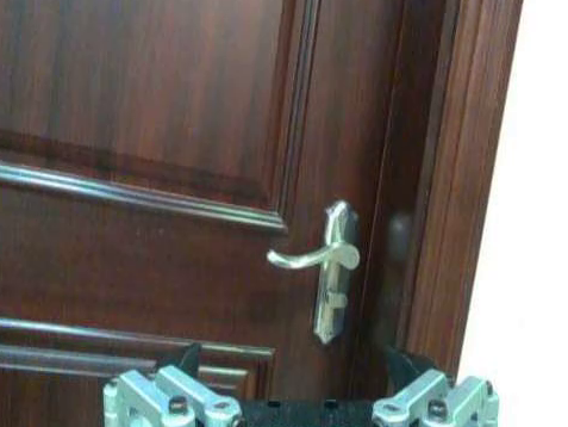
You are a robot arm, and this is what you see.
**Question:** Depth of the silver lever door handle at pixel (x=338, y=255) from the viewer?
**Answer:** About 53.9 cm.

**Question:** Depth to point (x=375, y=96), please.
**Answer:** It's about 55.6 cm away.

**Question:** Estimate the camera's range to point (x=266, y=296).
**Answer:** Point (x=266, y=296) sits about 55.9 cm away.

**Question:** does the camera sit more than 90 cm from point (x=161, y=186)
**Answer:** no

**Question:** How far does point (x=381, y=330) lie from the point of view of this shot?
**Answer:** Close to 53.0 cm.

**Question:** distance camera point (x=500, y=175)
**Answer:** About 49.1 cm.

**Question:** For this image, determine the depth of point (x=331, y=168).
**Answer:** 55.7 cm or so.

